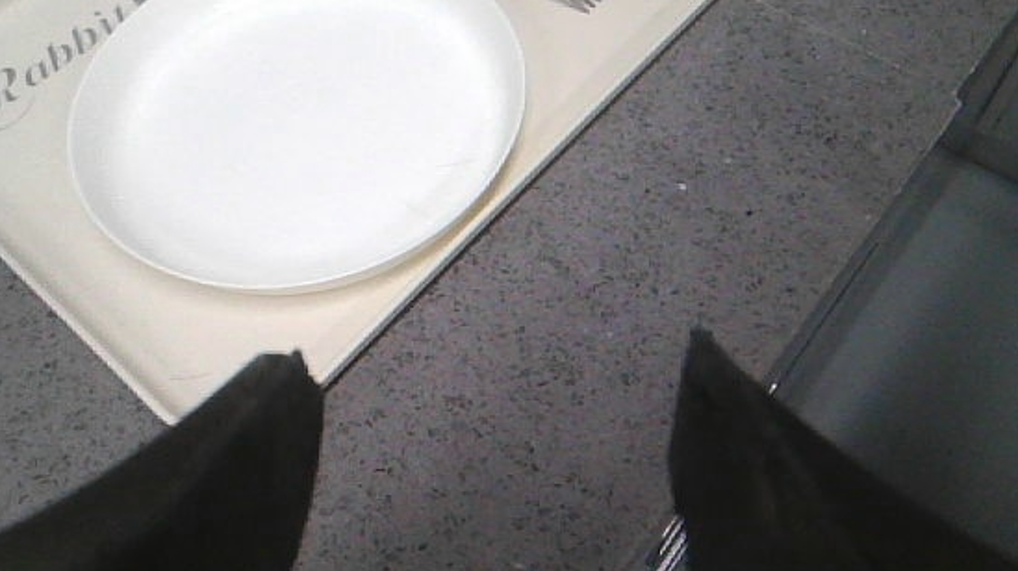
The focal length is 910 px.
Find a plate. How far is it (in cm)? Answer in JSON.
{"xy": [295, 117], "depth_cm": 38.4}
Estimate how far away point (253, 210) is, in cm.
35.9
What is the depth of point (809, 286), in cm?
32.9
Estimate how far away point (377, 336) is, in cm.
32.9
